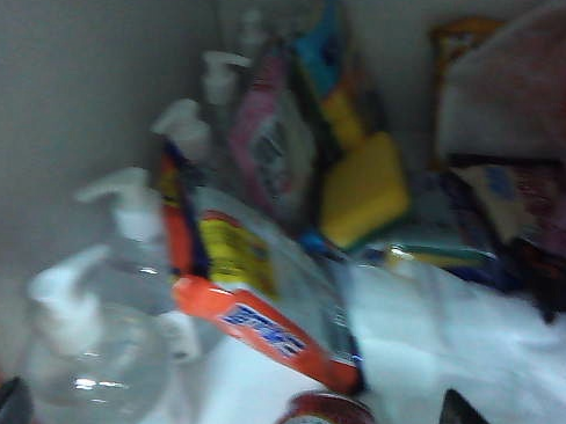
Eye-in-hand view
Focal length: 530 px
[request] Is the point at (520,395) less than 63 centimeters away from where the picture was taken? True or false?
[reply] true
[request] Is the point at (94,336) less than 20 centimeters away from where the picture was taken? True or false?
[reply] false
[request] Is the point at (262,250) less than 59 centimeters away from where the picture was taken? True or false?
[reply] true
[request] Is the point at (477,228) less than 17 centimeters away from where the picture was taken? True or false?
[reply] false
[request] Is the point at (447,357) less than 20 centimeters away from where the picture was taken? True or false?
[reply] false
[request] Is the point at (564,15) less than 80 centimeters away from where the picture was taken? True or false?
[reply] true
